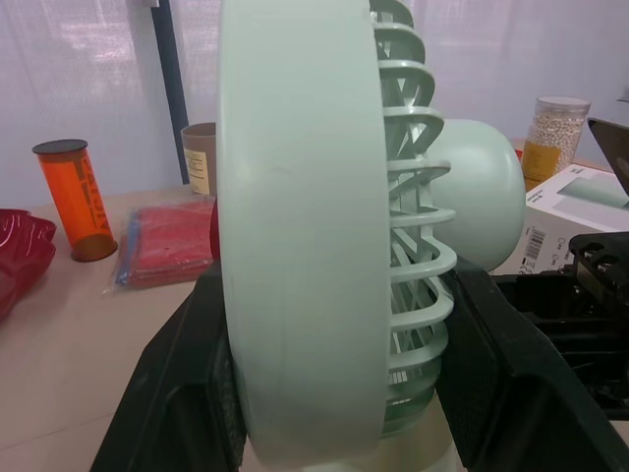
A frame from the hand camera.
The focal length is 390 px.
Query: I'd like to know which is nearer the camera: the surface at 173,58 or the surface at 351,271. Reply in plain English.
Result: The surface at 351,271, I think.
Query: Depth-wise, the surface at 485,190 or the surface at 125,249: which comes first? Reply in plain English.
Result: The surface at 485,190 is closer.
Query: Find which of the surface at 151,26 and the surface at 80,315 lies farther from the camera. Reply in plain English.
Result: The surface at 151,26 is more distant.
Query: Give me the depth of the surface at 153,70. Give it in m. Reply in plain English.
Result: 0.658 metres from the camera.
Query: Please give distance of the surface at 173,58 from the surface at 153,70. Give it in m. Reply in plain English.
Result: Estimated: 0.050 metres.
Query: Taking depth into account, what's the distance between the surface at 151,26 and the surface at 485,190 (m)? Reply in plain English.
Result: About 0.697 metres apart.
